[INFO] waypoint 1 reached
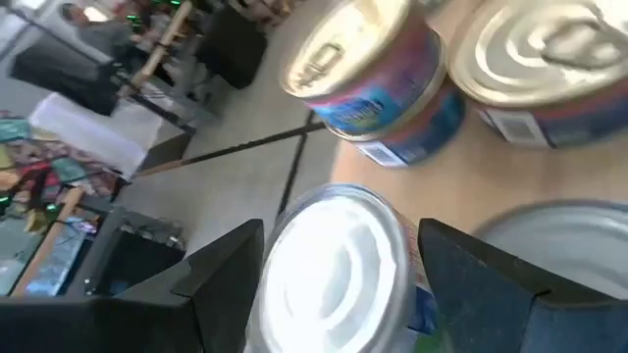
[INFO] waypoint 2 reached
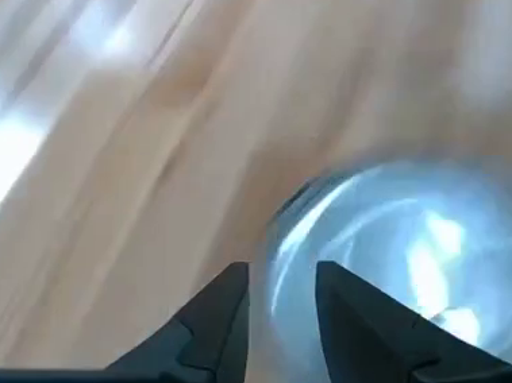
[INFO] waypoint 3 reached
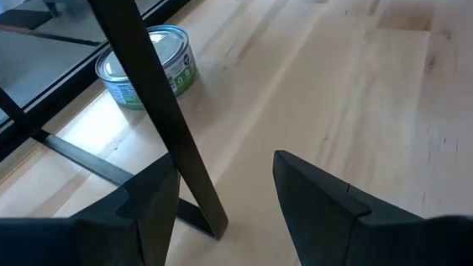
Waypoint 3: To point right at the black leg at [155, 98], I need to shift 2.4 cm left and 3.4 cm up.
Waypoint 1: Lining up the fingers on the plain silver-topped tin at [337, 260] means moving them 0.1 cm left and 1.9 cm down.
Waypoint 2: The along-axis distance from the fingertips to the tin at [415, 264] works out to 4.5 cm.
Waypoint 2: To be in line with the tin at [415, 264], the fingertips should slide 5.0 cm right.
